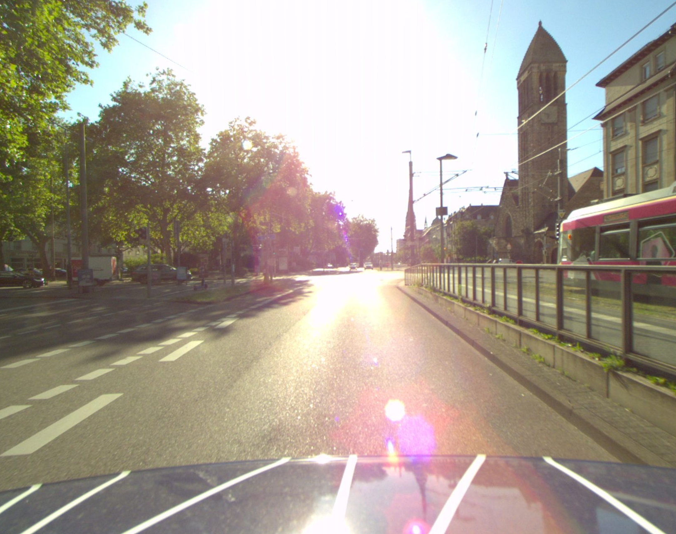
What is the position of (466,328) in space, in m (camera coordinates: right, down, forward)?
(2.70, 1.29, 7.79)

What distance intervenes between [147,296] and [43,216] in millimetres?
42799

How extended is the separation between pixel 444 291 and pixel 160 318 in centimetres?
874

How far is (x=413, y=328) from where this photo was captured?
28.8 ft

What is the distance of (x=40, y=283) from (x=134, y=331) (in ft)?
88.3

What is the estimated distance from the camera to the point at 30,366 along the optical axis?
6.87 m

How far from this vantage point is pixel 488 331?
6.77 m

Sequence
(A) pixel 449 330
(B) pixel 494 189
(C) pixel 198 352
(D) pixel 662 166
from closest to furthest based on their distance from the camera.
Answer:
(C) pixel 198 352 → (A) pixel 449 330 → (B) pixel 494 189 → (D) pixel 662 166

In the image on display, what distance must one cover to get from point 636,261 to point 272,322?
1094cm

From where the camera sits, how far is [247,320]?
10890 millimetres

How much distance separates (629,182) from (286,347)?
37.9m

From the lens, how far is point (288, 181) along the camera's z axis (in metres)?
49.9

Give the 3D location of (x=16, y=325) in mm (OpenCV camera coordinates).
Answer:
(-9358, 1721, 11473)

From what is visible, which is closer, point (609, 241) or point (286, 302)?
point (609, 241)

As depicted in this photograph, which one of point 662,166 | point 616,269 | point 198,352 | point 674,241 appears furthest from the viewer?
point 662,166

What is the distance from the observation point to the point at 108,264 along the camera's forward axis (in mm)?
31479

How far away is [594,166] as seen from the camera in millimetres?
77025

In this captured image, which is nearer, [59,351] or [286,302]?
[59,351]

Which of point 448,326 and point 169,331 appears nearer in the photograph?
point 448,326

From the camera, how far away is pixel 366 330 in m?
8.69

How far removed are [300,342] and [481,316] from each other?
147 inches

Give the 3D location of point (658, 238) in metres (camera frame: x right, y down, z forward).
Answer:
(9.01, -0.81, 10.25)

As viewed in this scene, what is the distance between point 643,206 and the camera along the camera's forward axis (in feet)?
35.5
